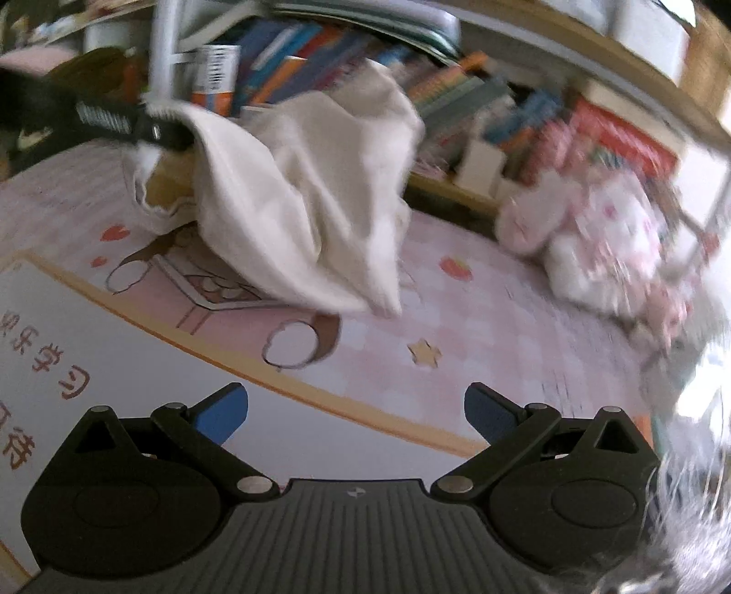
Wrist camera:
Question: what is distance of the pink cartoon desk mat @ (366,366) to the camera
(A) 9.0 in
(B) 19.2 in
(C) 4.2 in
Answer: A

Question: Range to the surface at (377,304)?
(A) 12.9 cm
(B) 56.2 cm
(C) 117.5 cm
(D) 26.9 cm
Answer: D

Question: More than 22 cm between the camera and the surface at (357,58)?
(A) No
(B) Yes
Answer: B

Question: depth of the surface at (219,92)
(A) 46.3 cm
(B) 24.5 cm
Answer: A

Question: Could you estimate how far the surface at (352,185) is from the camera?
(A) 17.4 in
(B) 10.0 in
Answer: B

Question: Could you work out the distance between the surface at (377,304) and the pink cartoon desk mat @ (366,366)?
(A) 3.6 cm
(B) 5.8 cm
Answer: B

